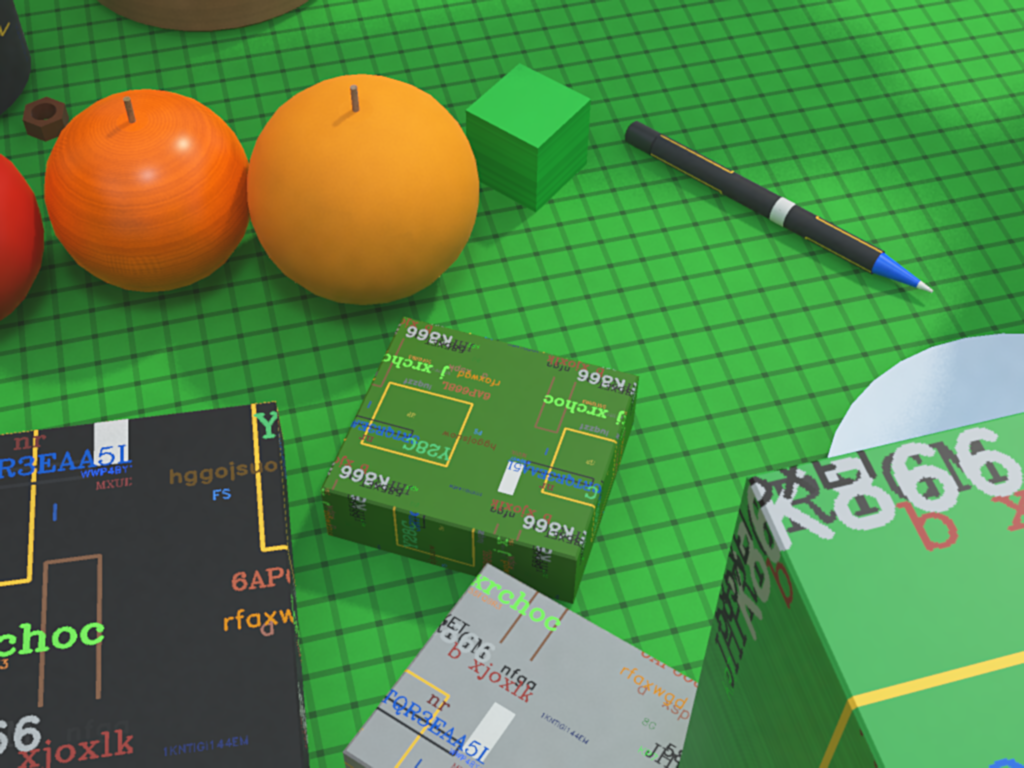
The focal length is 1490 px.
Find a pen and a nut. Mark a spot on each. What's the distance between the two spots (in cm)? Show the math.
Pen: pixel (769, 204), depth ≈ 58.3 cm
Nut: pixel (42, 113), depth ≈ 62.0 cm
Difference in the image plane ≈ 30.0 cm
Depth difference = 62.0 − 58.3 = 3.7 cm
Total distance = √(difference in the image plane² + depth difference²) = √(30.0² + 3.7²) = 30.2 cm
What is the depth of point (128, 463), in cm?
48.6
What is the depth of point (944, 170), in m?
0.608
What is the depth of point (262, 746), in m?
0.426
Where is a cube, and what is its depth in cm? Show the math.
Location: (528, 136)
Opposite edges: (497, 190), (556, 82)
Apparent size = √((556 − 497)² + (190 − 82)²) = 123 px
Physical size ≈ 4.8 cm
Depth = focal length × physical size ÷ apparent size = 1490 × 4.8 ÷ 123 = 58.1 cm
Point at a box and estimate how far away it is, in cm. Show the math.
Location: (482, 457)
Opposite edges: (354, 419), (610, 491)
Apparent size = √((610 − 354)² + (491 − 419)²) = 266 px
Physical size ≈ 8.8 cm
Depth = focal length × physical size ÷ apparent size = 1490 × 8.8 ÷ 266 = 49.3 cm
